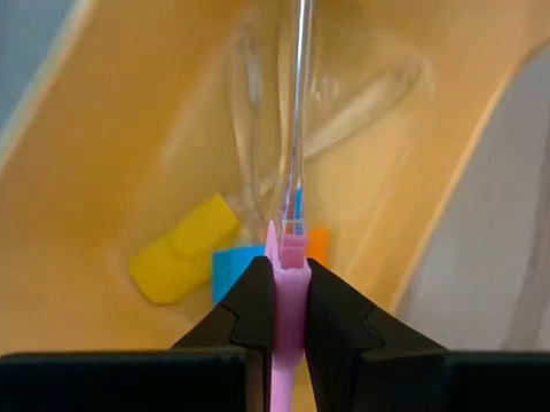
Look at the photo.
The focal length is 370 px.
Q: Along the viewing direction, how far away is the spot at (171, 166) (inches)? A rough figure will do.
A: 8 inches
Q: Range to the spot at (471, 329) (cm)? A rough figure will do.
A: 18 centimetres
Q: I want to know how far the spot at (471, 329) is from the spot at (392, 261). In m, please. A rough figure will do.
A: 0.06 metres
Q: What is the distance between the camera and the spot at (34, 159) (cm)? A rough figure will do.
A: 13 centimetres
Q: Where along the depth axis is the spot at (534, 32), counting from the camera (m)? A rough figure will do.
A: 0.13 metres
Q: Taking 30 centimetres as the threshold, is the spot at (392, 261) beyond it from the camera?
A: Nope
